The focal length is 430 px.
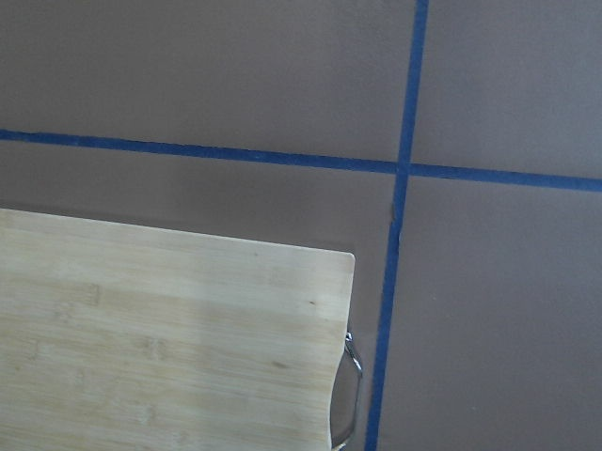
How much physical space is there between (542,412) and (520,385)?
1.11 inches

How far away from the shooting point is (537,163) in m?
0.352

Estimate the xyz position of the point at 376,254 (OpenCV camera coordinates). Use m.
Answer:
(0.063, 0.025, 0.366)

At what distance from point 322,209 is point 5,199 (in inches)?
11.43

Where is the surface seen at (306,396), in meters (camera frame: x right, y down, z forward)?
(0.003, 0.143, 0.360)

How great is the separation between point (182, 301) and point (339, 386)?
0.151m

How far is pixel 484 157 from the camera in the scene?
35.6cm

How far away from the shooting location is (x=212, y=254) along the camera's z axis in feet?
1.203

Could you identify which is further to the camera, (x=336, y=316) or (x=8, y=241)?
(x=8, y=241)

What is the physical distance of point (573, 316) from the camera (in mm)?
351

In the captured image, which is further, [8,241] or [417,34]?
[8,241]

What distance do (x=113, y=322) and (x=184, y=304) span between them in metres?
0.064

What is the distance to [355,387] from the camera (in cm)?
36.8

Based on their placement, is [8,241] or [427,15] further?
[8,241]

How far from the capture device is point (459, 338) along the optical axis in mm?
360

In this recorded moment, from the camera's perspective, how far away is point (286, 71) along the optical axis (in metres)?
0.371

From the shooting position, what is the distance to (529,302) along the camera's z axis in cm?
35.4

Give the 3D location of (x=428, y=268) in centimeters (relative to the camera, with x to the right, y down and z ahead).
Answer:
(10.5, 3.7, 36.2)

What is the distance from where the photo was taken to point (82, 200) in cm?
39.0

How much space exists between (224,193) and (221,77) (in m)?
0.100

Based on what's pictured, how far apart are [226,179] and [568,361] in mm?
321
